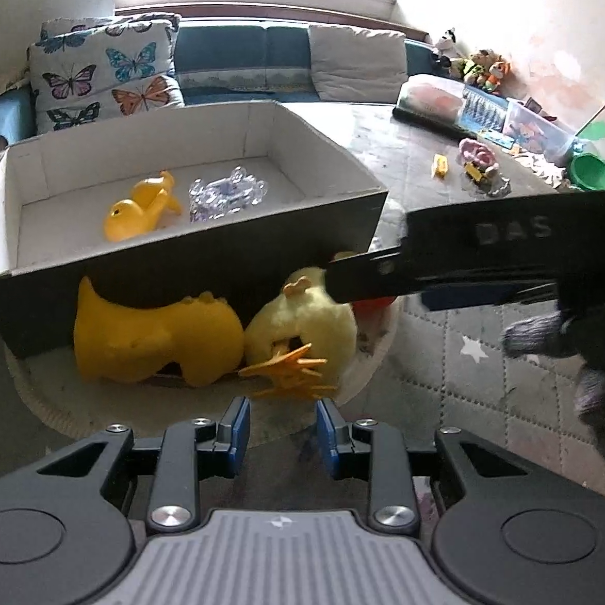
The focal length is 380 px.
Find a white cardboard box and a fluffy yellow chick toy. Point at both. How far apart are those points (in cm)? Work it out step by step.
White cardboard box: pixel (50, 191), depth ≈ 30.5 cm
Fluffy yellow chick toy: pixel (302, 312), depth ≈ 19.4 cm
Gap in the image plane ≈ 26.2 cm
Depth gap = 30.5 - 19.4 = 11.1 cm
Distance = sqrt(gap in the image plane^2 + depth gap^2) = sqrt(26.2^2 + 11.1^2) = 28.5 cm
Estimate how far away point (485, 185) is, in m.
0.44
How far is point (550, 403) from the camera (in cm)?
22.7
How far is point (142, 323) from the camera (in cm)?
18.5
